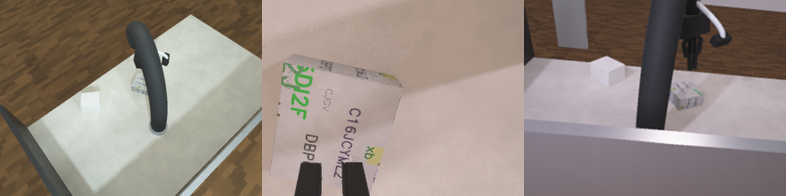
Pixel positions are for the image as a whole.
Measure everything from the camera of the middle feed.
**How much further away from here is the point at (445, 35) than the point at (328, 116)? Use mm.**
It's 46 mm farther away.

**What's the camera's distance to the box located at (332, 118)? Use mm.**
Its depth is about 206 mm.

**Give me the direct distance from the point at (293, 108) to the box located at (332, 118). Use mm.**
I get 33 mm.

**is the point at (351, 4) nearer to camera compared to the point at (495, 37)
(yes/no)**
Yes.

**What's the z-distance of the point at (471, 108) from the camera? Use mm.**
Close to 278 mm.

